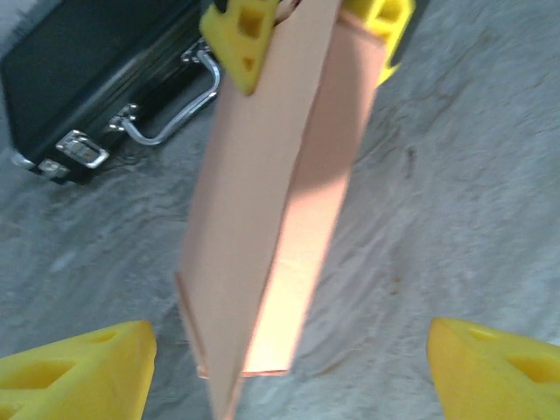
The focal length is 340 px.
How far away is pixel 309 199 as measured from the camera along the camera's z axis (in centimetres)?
11.7

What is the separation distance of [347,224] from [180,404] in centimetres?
16.3

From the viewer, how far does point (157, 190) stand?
310mm

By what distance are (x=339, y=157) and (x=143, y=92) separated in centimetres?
26.9

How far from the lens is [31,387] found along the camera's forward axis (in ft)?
0.228

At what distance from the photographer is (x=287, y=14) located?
0.425ft

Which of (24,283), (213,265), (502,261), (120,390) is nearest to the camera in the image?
(120,390)

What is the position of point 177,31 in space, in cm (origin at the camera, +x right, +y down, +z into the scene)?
(-9.4, -15.7, 29.9)

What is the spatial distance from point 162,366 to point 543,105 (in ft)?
0.985

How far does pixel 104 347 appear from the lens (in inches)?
2.92

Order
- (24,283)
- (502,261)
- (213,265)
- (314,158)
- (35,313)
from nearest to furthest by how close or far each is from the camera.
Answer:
1. (314,158)
2. (213,265)
3. (502,261)
4. (35,313)
5. (24,283)

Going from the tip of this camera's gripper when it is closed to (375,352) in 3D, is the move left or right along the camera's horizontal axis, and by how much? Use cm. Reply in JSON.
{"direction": "right", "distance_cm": 5.0}

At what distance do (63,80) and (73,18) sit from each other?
3.79 inches

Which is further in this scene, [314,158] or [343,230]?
[343,230]

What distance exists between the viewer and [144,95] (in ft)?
1.060

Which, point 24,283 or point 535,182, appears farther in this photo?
point 24,283

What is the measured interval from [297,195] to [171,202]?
0.209 meters

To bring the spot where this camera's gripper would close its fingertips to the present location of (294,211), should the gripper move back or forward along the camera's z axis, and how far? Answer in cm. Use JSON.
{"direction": "forward", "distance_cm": 2.2}

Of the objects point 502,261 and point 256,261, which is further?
point 502,261

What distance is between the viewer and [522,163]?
19.6 cm

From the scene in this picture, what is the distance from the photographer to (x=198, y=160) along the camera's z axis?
30.3cm

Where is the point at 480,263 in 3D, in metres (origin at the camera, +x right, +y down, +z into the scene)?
(0.108, 0.029, 0.186)

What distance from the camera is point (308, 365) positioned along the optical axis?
20.3 centimetres

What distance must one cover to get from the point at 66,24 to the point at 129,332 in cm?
41.7

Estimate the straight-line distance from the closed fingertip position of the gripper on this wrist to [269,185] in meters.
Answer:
0.052

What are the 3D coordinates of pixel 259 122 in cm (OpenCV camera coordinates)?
(-1.0, -3.5, 13.9)

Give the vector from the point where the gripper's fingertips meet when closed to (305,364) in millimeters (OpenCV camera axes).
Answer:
(12, 57, 111)
